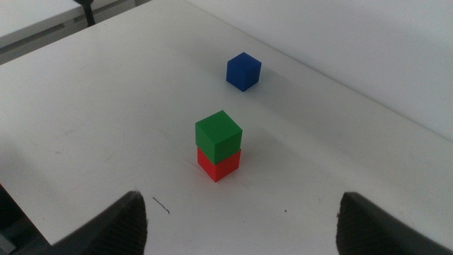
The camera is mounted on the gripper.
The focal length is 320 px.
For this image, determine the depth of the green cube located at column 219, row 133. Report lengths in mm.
454 millimetres
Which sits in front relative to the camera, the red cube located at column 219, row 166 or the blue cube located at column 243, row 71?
The red cube
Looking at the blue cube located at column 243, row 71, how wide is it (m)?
0.079 metres
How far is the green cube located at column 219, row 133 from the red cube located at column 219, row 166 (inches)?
2.4 inches
